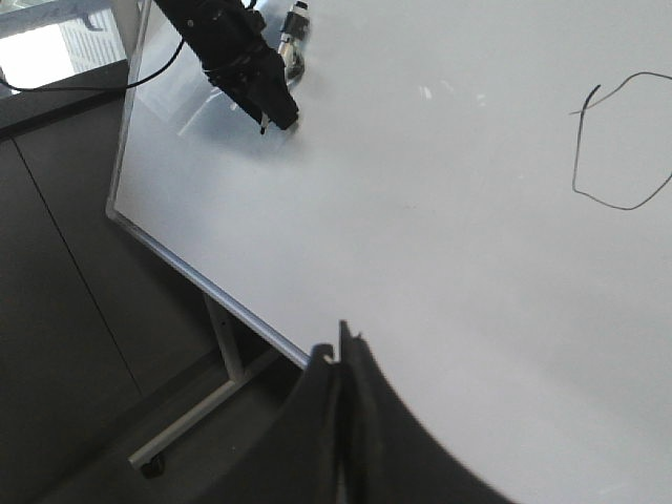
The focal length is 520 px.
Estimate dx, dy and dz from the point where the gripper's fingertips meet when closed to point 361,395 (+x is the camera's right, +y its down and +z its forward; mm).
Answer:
(2, -6, -29)

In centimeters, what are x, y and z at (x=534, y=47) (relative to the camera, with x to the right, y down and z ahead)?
(15.1, -14.4, 39.0)

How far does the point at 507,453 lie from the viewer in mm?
417

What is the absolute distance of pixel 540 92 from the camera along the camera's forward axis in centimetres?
38.9

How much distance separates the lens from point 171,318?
1197mm

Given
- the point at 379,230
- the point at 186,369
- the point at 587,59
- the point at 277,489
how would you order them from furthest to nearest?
the point at 186,369
the point at 379,230
the point at 587,59
the point at 277,489

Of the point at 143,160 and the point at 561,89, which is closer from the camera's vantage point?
the point at 561,89

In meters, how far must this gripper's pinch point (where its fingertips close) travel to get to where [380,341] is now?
0.385

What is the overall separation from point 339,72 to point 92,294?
751 mm

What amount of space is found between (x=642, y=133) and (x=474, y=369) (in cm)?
21.6

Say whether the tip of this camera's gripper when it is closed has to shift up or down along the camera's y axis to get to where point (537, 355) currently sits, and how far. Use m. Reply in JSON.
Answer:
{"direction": "down", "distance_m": 0.056}

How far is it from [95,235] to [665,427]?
0.923 m

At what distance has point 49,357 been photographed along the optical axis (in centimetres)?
101.1

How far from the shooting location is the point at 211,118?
0.648 meters

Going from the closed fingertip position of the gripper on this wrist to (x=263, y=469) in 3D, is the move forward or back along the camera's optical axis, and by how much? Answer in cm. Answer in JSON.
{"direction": "back", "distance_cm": 4.8}

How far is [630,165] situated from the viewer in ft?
1.151

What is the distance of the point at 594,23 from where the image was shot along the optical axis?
363mm

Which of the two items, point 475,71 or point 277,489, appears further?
point 475,71

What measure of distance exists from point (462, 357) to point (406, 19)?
0.982 feet

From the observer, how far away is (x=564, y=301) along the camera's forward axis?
1.253ft

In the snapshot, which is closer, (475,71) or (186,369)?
(475,71)

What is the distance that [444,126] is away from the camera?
0.441m

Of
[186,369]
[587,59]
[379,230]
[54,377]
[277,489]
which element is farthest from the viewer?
[186,369]

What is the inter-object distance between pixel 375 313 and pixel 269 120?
0.775ft

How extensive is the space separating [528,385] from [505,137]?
0.636 feet

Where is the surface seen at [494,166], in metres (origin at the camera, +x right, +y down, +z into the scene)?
(0.129, -0.059, 0.413)

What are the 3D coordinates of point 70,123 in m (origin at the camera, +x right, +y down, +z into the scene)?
(-0.435, -0.194, 0.866)
